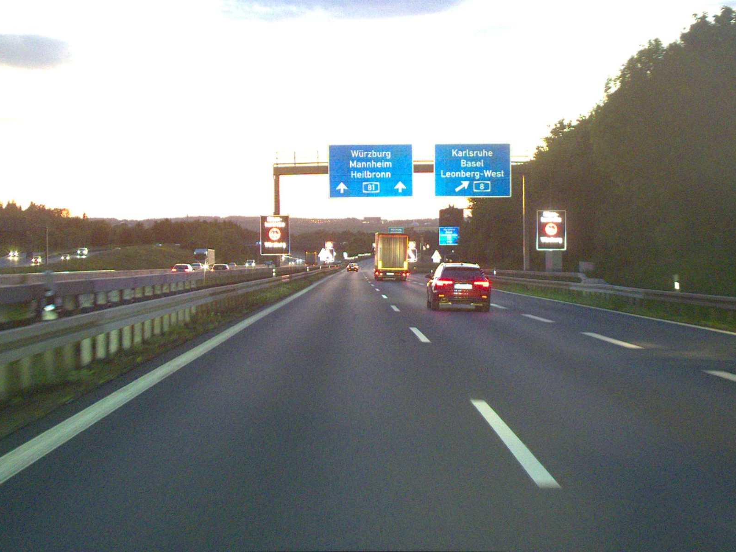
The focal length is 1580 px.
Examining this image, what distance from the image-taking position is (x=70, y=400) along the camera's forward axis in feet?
53.2

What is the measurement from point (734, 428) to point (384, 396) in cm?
413

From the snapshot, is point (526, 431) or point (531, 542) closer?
point (531, 542)

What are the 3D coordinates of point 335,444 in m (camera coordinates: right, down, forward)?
(-0.26, 1.33, 12.52)

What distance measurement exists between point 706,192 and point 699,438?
63.9 metres

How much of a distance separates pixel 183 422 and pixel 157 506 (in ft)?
15.7

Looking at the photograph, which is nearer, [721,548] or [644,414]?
[721,548]

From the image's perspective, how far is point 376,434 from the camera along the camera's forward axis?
13276 millimetres

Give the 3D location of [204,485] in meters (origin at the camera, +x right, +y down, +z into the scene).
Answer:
(-1.06, 1.35, 10.26)

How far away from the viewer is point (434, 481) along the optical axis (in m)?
10.6

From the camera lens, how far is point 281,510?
9537 mm

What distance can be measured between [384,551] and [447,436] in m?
5.18

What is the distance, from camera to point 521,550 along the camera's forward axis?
810cm

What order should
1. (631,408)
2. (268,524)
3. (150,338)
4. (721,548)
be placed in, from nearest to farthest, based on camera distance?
1. (721,548)
2. (268,524)
3. (631,408)
4. (150,338)

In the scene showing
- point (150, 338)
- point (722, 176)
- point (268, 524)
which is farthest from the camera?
point (722, 176)

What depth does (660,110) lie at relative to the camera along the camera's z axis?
70464mm

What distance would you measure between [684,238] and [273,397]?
5716 cm

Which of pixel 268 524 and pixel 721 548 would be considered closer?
pixel 721 548

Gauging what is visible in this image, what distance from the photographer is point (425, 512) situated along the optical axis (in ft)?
30.4

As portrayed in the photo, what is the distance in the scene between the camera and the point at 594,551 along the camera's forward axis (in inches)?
321

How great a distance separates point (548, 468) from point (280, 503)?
2.48 metres

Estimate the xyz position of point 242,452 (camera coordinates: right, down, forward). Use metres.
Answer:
(-0.95, 1.33, 11.98)

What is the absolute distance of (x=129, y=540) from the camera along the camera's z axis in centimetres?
826
